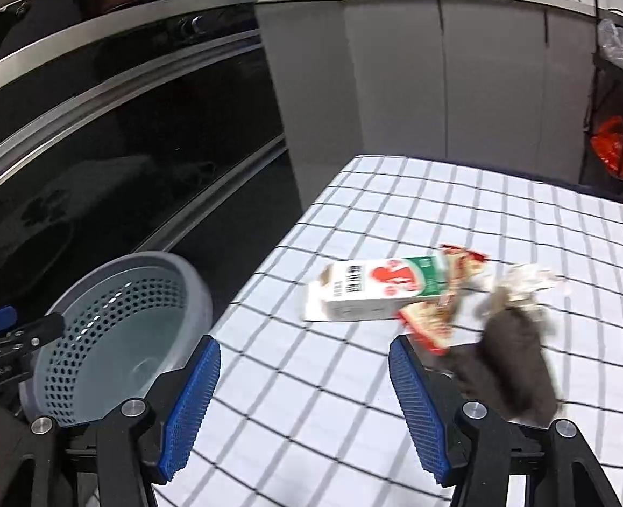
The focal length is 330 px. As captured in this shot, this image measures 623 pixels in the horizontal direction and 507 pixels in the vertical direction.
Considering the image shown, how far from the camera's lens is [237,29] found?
2.015 ft

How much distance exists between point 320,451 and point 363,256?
207mm

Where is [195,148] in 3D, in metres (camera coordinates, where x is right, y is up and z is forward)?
(-0.233, 0.213, 0.615)

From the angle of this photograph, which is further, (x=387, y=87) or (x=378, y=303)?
(x=387, y=87)

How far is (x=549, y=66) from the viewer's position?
0.730m

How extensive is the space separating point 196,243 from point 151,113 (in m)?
0.289

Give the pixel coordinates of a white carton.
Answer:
(383, 289)

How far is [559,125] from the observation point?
32.71 inches

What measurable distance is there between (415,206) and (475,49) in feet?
2.820

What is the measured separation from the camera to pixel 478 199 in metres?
0.394

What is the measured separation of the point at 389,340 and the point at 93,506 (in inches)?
11.75

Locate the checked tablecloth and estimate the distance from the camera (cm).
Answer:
(356,464), 19.1 cm

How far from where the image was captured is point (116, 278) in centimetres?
40.5

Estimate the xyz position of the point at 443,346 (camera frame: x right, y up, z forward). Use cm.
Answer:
(9.6, -6.7, 22.0)

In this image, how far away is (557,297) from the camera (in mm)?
256

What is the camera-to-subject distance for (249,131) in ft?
2.432

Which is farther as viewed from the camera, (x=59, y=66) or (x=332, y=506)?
(x=59, y=66)

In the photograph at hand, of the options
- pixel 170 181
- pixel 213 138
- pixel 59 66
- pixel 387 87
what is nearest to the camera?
pixel 59 66

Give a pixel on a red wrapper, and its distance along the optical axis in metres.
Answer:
[431,324], 0.231 metres

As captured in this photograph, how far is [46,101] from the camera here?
330mm
